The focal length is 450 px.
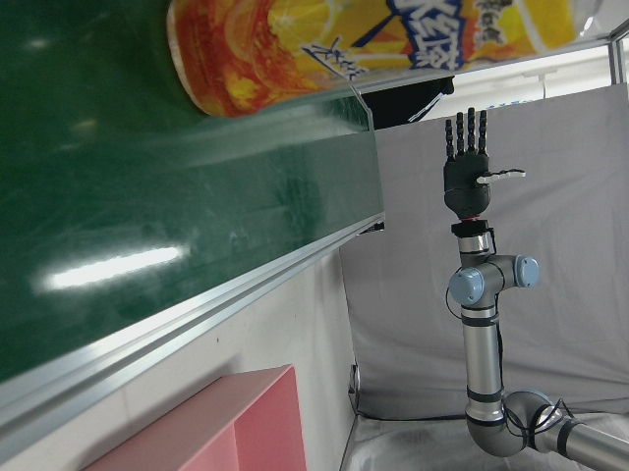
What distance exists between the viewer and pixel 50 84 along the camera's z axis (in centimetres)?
13.3

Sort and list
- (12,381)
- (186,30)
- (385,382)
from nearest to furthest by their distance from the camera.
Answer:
(12,381) → (186,30) → (385,382)

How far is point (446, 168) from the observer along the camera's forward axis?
1168mm

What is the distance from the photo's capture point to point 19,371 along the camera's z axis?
114mm

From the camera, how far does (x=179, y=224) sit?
0.196 metres

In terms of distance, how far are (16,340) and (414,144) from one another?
4.805 feet

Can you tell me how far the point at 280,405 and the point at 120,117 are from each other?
558 mm

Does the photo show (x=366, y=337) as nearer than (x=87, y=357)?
No

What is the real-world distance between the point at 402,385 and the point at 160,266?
59.52 inches

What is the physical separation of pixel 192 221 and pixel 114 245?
5.6 cm

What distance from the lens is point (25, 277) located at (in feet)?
0.387

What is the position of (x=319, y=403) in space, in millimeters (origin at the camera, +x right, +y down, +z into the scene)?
(9, 414, 1112)

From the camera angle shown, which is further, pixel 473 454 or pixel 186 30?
pixel 473 454

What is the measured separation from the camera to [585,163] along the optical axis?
4.474ft

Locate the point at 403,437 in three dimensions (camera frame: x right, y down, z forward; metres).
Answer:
(0.269, 0.623, 1.396)

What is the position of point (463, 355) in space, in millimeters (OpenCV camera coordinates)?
(495, 406, 1524)

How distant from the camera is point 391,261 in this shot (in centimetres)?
154.3

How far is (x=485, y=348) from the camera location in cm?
102.8

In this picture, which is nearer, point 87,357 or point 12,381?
point 12,381

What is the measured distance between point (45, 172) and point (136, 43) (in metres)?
0.077

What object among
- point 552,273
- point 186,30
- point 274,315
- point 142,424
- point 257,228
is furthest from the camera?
point 552,273

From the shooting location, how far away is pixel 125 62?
171 millimetres

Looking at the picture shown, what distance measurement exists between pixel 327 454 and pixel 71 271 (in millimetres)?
1129
